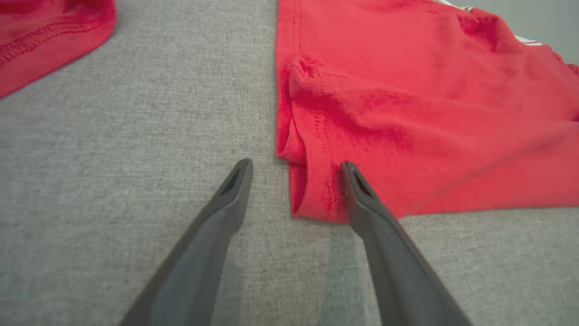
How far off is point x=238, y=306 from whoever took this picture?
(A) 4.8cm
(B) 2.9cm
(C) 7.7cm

C

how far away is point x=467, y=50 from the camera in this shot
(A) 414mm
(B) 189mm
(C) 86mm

B

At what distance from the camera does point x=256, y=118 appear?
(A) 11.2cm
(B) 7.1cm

A

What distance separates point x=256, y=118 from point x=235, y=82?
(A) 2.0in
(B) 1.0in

B

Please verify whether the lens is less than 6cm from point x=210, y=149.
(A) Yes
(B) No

B

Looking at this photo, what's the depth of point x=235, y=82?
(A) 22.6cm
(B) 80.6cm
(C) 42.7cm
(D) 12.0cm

D

